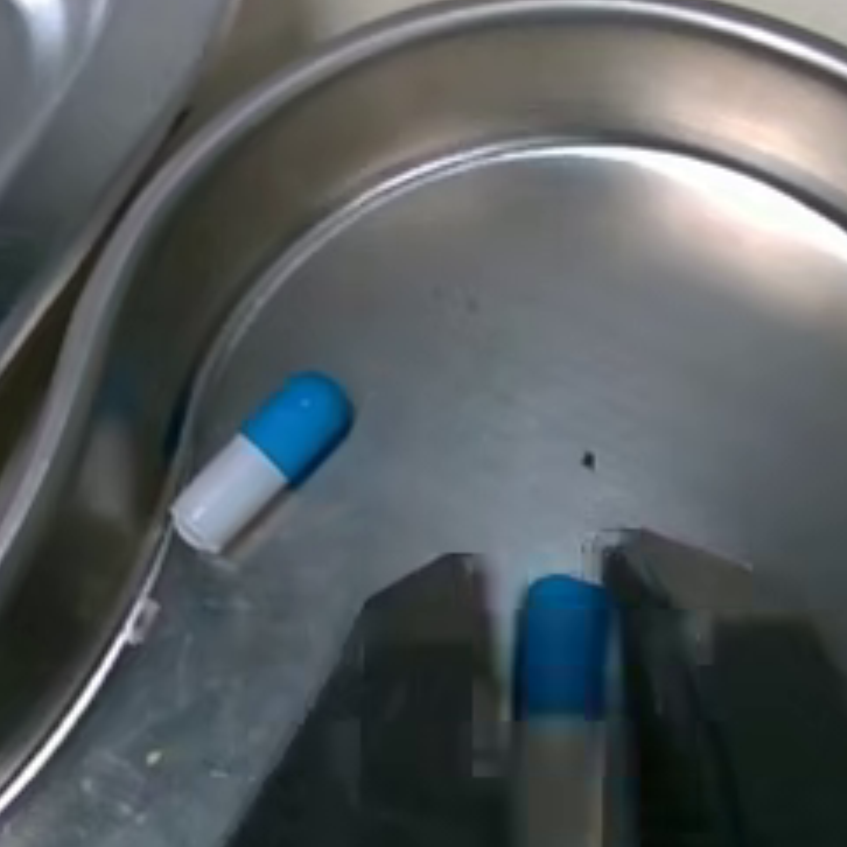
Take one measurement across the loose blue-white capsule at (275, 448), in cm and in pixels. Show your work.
Physical size ≈ 2.2 cm
Endpoints: (183, 540), (337, 387)
Size in pixels = √((337 − 183)² + (540 − 387)²) = 217 px
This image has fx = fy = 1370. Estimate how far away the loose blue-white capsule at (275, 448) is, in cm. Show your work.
Distance from the camera = focal length × physical size / size in pixels = 1370 × 2.2 / 217 = 13.9 cm
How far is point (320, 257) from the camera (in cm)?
14.5
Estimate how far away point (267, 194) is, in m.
0.14
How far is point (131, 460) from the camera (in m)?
0.14
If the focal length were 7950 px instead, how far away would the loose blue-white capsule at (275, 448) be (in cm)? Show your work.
Distance from the camera = focal length × physical size / size in pixels = 7950 × 2.2 / 217 = 80.6 cm
